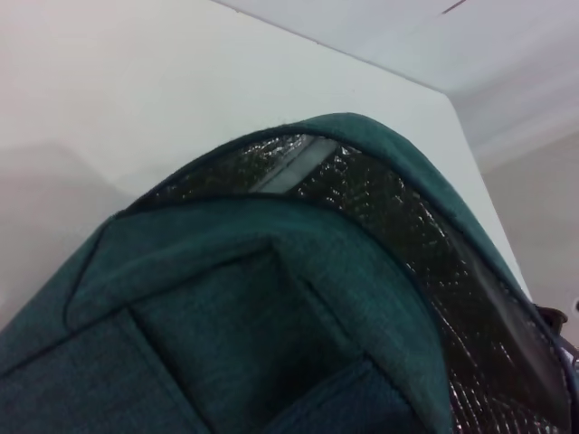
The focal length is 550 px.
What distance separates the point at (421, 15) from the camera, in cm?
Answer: 58.0 cm
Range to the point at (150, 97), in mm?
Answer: 369 mm
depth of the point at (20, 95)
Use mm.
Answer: 295 mm
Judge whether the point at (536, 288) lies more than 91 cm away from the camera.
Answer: yep
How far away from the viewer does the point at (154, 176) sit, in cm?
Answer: 34.6 cm
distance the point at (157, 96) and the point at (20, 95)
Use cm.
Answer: 9.7 cm
